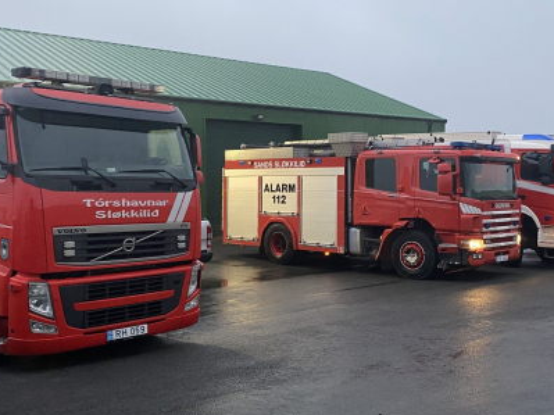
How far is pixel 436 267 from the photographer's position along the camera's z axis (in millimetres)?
14184

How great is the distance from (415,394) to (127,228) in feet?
11.5

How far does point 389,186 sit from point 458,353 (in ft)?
22.5

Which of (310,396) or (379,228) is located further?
(379,228)

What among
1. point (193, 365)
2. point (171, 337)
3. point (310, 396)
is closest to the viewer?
point (310, 396)

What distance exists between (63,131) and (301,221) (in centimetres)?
914

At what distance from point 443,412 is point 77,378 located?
147 inches

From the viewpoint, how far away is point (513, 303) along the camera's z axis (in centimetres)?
1148

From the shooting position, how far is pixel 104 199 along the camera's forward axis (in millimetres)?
7589

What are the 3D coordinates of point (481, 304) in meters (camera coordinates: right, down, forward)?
(3.34, 1.59, 11.40)

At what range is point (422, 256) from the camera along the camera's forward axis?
14.2 m

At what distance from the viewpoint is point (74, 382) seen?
7.24 meters

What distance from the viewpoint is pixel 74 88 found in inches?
338

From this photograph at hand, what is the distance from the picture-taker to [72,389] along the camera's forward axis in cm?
699

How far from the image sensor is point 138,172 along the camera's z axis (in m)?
7.96

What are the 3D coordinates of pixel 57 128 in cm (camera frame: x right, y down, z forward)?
(-229, -83, 762)

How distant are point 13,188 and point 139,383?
2317mm

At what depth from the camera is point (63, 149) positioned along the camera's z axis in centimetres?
756

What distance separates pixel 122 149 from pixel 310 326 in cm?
360

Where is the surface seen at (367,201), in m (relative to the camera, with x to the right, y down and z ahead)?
(1.93, -0.12, 15.01)

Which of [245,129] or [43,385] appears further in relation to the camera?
[245,129]

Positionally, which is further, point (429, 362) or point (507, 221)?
point (507, 221)

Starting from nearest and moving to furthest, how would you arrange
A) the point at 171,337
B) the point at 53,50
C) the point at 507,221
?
the point at 171,337 < the point at 507,221 < the point at 53,50
